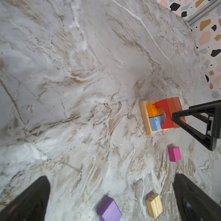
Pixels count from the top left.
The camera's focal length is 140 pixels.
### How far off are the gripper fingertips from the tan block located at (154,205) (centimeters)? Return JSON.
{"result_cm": 23.4}

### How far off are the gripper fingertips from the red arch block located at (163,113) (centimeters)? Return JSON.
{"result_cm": 24.0}

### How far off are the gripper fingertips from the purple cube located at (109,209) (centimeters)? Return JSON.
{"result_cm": 15.6}

